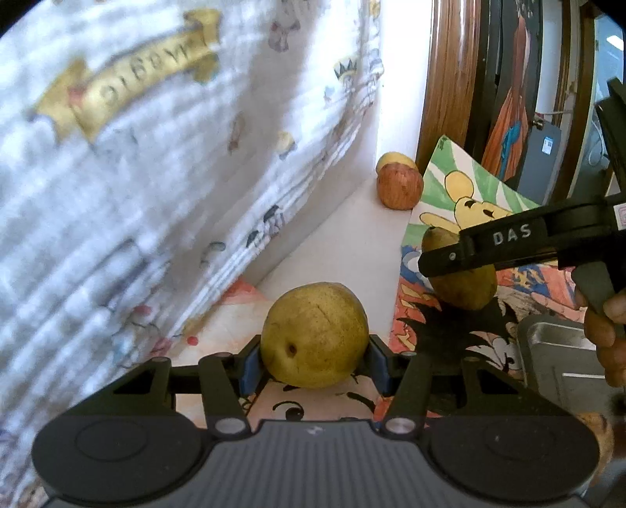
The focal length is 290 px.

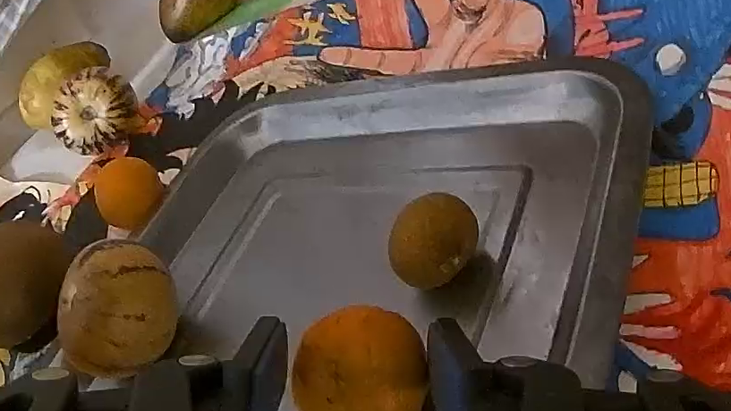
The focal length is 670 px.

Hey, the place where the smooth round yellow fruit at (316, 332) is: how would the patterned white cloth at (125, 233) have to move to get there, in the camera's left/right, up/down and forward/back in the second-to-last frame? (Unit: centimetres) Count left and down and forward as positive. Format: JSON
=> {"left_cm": -6.3, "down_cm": 3.8, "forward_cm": 3.7}
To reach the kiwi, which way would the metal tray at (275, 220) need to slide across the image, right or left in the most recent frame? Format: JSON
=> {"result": "left"}
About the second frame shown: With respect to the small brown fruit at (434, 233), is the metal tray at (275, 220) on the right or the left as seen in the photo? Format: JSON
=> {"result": "left"}
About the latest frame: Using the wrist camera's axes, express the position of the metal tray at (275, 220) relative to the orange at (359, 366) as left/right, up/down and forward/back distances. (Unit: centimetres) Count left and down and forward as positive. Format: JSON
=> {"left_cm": 3.3, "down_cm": -2.4, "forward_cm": 12.3}
